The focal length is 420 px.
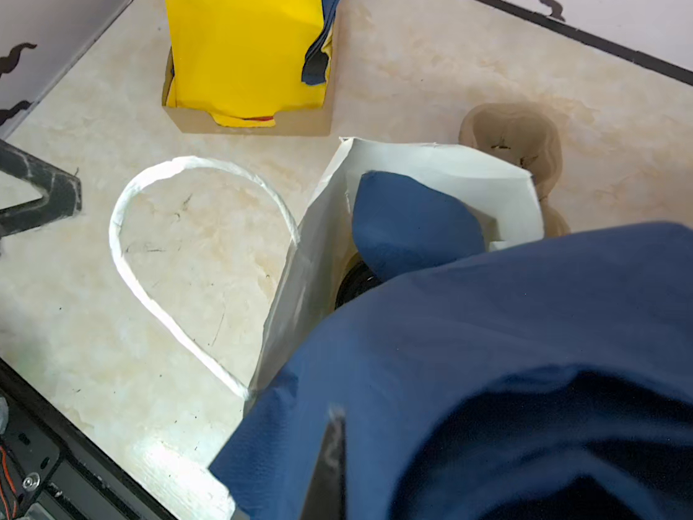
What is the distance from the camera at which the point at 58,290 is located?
51.4 cm

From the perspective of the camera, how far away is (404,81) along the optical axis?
21.34 inches

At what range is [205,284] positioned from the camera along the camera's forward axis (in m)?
0.501

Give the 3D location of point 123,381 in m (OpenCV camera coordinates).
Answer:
(-0.246, 0.121, 0.484)

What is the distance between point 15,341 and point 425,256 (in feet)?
1.663

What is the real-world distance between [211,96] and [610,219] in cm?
50.8

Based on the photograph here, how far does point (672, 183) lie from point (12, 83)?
915mm

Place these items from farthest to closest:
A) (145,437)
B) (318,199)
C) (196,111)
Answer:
(196,111) → (145,437) → (318,199)

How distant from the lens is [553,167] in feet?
1.420

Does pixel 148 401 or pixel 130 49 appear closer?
pixel 148 401

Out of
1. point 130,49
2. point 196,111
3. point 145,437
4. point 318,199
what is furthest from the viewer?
point 130,49

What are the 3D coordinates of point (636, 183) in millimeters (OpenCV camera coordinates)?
(346, -88, 486)

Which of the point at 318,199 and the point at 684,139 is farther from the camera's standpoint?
the point at 684,139

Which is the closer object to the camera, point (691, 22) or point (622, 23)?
point (691, 22)

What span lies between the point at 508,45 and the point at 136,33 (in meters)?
0.552

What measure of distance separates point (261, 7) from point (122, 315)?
413 millimetres

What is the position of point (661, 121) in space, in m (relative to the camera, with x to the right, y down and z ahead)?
(0.397, -0.164, 0.501)

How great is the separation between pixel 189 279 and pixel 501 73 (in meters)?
0.474

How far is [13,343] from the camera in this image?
504 millimetres

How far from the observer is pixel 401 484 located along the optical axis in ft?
0.262

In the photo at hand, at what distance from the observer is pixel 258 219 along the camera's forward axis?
1.685ft

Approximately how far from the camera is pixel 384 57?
554mm

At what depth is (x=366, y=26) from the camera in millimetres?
569
